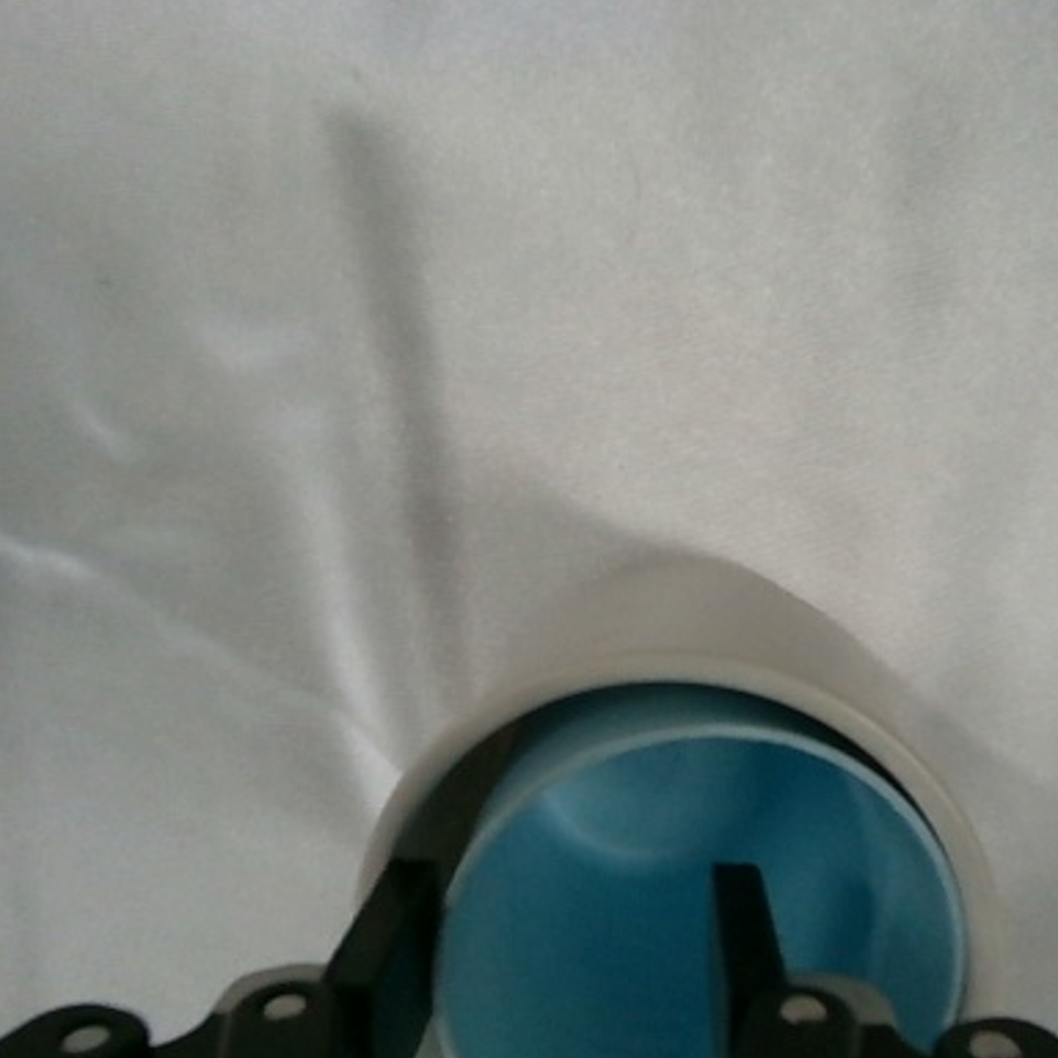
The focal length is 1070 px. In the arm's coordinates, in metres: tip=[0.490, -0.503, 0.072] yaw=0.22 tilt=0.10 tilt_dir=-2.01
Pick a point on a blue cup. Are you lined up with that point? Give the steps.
Blue cup: at (657, 976)
Where the gripper would land: (604, 797)
Offset right in the picture ≈ 0.012 m
Offset up in the picture ≈ -0.023 m
Picture right, in the arm's axes = (cos(yaw), sin(yaw)) = (cos(0.22), sin(0.22)) = (0.976, 0.218)
Picture up, in the arm's axes = (-sin(yaw), cos(yaw)) = (-0.218, 0.976)
Move = offset right × picture right + offset up × picture up = 0.012 × (0.976, 0.218) + (-0.023) × (-0.218, 0.976) = (0.017, -0.020) m
Target = tip + move = (0.490, -0.503) + (0.017, -0.020) = (0.507, -0.523) m
Length of the move = √(0.017² + (-0.020)²) = 0.026 m
Lined up (within 0.02 m)? 0.026 ≥ 0.02, so no
